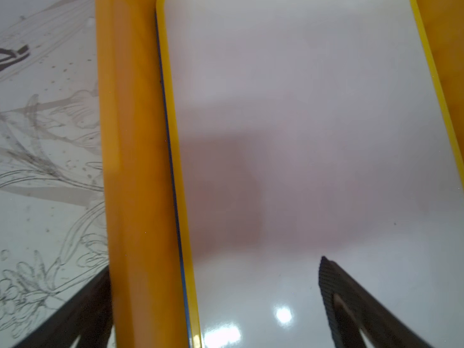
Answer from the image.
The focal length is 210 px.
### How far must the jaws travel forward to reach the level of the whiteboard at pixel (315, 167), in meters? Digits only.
0.080

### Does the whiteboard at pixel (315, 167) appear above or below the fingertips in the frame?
above

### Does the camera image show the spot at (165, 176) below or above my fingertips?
above

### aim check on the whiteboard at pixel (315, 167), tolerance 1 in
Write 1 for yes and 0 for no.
0

